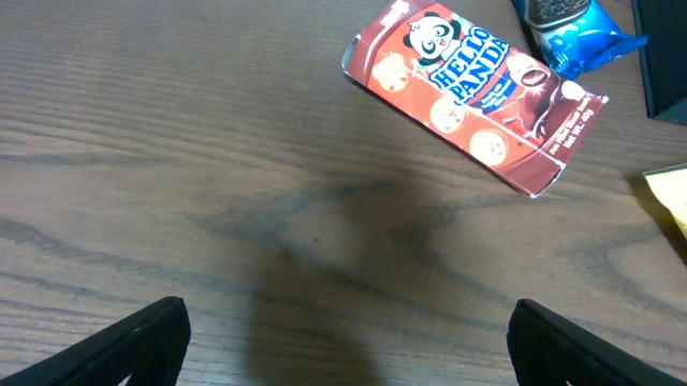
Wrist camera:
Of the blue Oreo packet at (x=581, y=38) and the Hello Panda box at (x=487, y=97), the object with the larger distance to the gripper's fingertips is the blue Oreo packet.
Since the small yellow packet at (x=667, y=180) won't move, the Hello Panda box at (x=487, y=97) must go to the right in the image to meet it.
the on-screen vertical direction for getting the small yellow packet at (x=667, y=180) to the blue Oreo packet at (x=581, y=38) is up
